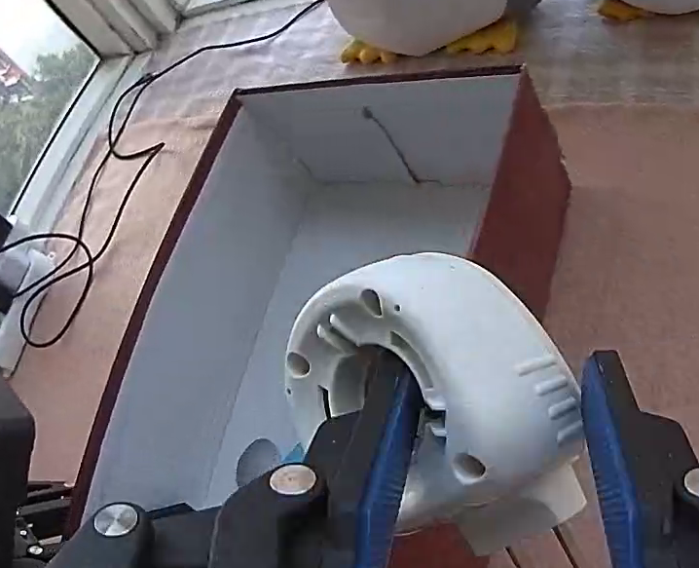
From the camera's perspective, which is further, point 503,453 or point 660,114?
point 660,114

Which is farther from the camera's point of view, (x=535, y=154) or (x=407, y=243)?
(x=407, y=243)

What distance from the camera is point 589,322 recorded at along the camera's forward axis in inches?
11.50

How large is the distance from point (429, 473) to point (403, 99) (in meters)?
0.235

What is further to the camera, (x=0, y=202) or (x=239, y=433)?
(x=0, y=202)

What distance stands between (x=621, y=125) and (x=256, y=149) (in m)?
0.231

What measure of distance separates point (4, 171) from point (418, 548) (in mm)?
649

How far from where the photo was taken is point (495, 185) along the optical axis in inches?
9.21

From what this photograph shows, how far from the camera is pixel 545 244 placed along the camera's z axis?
0.297 m

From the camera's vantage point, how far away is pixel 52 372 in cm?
51.5

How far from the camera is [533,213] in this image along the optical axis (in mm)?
276

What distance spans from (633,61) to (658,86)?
0.096 ft

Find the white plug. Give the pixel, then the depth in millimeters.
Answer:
[440,392], 109 millimeters

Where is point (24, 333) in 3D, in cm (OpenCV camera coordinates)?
(-31.1, 5.4, 50.9)

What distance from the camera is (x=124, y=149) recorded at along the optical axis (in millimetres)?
615

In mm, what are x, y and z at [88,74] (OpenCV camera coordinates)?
(-353, -251, 696)

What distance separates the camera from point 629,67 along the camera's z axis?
345mm

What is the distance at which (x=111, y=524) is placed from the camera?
0.254 feet
